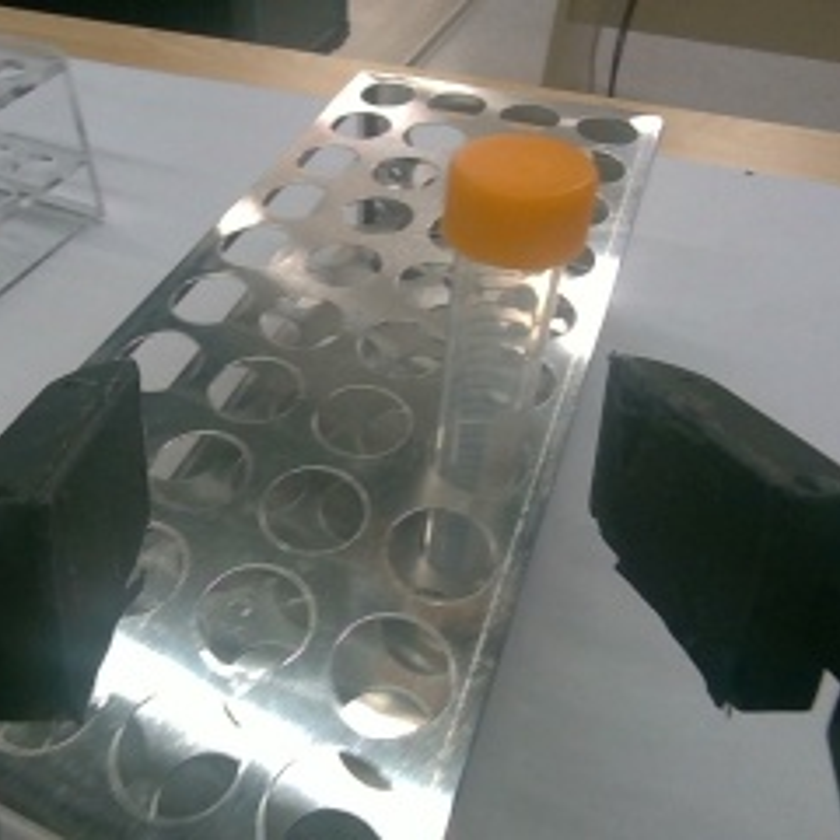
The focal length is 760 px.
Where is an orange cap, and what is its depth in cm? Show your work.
Position in the image: (523, 176)
Edges: (446, 201), (593, 201)
Apparent size = 593 - 446 = 147 px
True size ~ 2.0 cm
Depth = focal length * true size / apparent size = 760 * 2.0 / 147 = 10.3 cm
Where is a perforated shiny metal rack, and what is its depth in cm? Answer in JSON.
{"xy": [306, 656], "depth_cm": 11.8}
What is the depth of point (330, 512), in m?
0.136
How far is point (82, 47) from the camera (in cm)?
51.3
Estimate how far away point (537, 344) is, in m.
0.120
